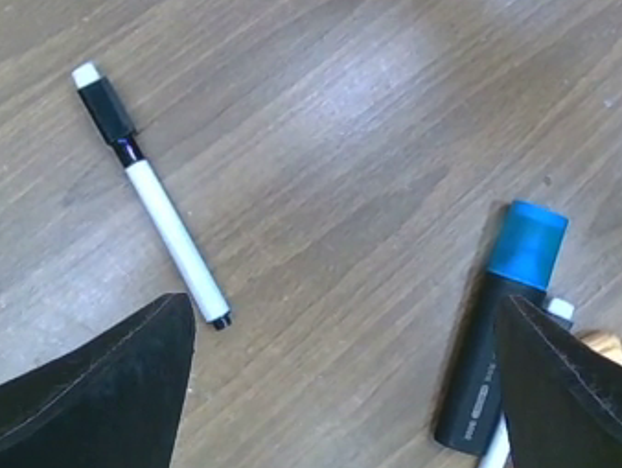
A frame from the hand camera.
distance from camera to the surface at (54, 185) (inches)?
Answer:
~11 in
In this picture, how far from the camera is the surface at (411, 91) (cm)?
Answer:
~30 cm
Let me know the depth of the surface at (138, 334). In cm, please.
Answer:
~12 cm
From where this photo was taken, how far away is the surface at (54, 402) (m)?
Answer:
~0.09 m
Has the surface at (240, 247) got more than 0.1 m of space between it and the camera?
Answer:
yep
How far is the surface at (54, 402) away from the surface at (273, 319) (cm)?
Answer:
~20 cm
